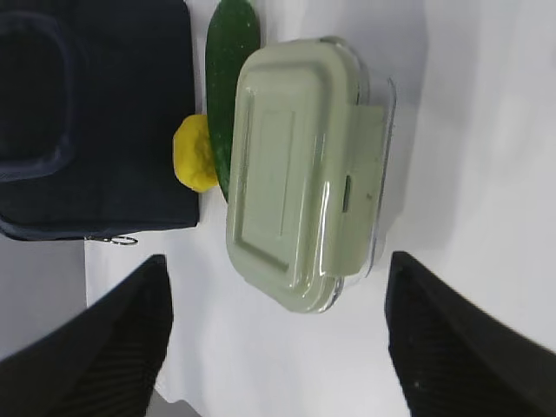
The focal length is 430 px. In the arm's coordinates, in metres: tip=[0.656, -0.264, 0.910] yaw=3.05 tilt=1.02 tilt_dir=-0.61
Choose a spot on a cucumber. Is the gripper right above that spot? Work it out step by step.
Cucumber: pixel (234, 28)
Where the gripper would land: (505, 246)
Gap right in the picture ≈ -0.186 m
Gap up in the picture ≈ 0.153 m
Picture right, in the arm's axes = (cos(yaw), sin(yaw)) = (cos(3.05), sin(3.05)) = (-0.996, 0.091)
Picture up, in the arm's axes = (-sin(yaw), cos(yaw)) = (-0.091, -0.996)
Move = gap right * picture right + gap up * picture up = -0.186 * (-0.996, 0.091) + 0.153 * (-0.091, -0.996) = (0.171, -0.169) m
New position = tip + move = (0.656, -0.264) + (0.171, -0.169) = (0.827, -0.433) m
Length of the move = sqrt(0.171^2 + (-0.169)^2) = 0.240 m
Lined up (within 0.02 m)? 0.240 >= 0.02, so no
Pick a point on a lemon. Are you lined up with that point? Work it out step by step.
Lemon: pixel (194, 158)
Where the gripper would land: (505, 246)
Gap right in the picture ≈ -0.243 m
Gap up in the picture ≈ 0.056 m
Picture right, in the arm's axes = (cos(yaw), sin(yaw)) = (cos(3.05), sin(3.05)) = (-0.996, 0.091)
Picture up, in the arm's axes = (-sin(yaw), cos(yaw)) = (-0.091, -0.996)
Move = gap right * picture right + gap up * picture up = -0.243 * (-0.996, 0.091) + 0.056 * (-0.091, -0.996) = (0.237, -0.078) m
New position = tip + move = (0.656, -0.264) + (0.237, -0.078) = (0.893, -0.342) m
Length of the move = sqrt(0.237^2 + (-0.078)^2) = 0.250 m
Lined up (within 0.02 m)? 0.250 >= 0.02, so no
